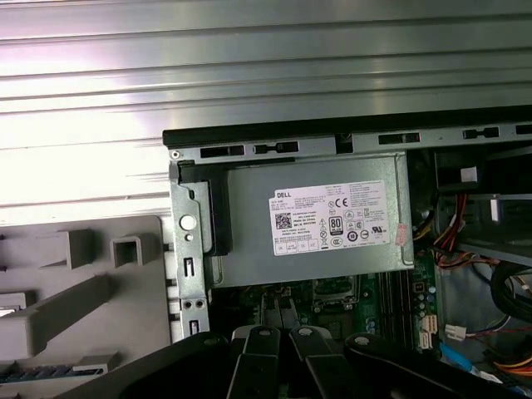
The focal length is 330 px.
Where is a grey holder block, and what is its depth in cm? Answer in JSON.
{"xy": [76, 244], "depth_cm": 33.3}
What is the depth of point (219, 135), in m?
0.202
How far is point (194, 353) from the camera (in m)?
0.096
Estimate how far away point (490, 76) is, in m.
0.377
